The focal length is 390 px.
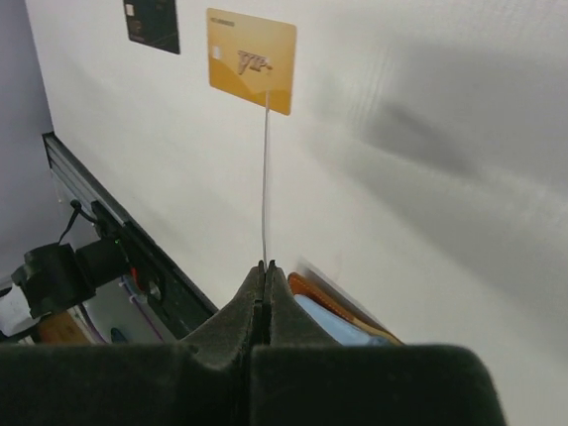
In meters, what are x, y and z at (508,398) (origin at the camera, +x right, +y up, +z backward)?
(0.125, -0.104, -0.212)

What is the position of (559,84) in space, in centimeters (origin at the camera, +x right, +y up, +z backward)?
(10.6, 4.9, -14.9)

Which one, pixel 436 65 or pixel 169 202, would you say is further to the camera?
pixel 169 202

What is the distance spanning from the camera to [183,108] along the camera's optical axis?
0.341m

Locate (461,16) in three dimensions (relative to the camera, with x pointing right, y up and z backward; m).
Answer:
(0.075, 0.083, -0.164)

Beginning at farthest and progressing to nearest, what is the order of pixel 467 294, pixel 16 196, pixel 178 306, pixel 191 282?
pixel 16 196, pixel 178 306, pixel 191 282, pixel 467 294

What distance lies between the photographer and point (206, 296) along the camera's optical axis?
0.455m

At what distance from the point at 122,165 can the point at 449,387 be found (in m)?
0.508

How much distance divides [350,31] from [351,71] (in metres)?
0.020

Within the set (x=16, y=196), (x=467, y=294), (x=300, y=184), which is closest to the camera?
(x=467, y=294)

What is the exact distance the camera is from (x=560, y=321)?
0.179 metres

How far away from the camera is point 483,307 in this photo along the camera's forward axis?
0.204m

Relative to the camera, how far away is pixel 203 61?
0.976 ft

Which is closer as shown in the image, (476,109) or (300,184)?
(476,109)

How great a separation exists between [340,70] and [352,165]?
0.054 metres

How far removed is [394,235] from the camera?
22.9 centimetres

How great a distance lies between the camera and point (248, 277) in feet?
0.418

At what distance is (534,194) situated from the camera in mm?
168

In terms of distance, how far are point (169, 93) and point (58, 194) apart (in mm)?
547

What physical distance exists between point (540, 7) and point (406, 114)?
0.068 m

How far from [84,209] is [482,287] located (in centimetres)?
65.7

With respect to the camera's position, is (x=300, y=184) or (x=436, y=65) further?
(x=300, y=184)

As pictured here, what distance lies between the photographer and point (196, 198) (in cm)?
38.1
